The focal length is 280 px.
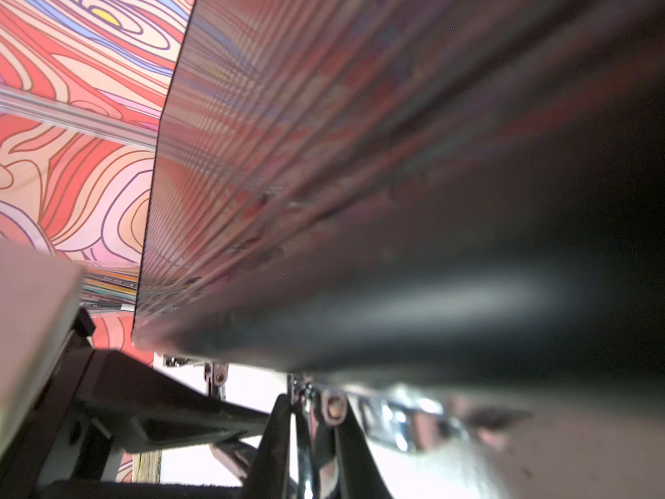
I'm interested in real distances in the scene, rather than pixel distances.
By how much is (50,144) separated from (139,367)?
70.3 cm

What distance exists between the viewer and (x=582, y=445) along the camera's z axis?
0.07 meters

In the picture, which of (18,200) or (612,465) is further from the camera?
(18,200)

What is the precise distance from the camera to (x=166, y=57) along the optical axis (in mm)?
456

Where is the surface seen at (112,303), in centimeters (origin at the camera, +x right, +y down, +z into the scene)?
(-36.1, 8.3, 42.7)

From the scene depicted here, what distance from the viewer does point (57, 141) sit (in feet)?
1.79

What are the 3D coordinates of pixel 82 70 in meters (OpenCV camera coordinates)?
(-0.457, -0.305, 0.472)

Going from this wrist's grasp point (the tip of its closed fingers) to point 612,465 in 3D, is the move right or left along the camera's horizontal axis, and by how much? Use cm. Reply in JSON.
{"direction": "right", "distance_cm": 7.2}

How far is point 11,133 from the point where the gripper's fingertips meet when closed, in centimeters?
78.8

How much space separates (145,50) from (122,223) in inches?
13.51

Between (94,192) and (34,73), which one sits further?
(94,192)

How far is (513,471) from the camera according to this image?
0.275ft

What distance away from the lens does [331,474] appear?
82mm

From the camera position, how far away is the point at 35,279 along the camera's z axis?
0.06 m

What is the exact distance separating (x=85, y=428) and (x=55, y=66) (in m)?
0.66

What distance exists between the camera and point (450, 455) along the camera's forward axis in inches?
3.74

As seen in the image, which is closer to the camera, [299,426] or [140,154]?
[299,426]

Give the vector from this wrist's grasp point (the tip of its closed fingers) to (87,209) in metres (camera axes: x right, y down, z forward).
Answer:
(-0.522, -0.131, 0.466)

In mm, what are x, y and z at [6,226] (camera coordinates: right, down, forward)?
(-614, -41, 474)

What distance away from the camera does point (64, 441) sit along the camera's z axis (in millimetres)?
87

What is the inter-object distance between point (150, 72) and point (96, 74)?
107mm

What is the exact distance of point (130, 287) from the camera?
17.41 inches

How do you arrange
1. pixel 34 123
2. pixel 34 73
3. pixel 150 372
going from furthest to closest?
pixel 34 123 > pixel 34 73 > pixel 150 372

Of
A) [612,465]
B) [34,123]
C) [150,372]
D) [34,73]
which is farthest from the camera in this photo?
[34,123]

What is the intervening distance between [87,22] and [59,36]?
6.7 centimetres
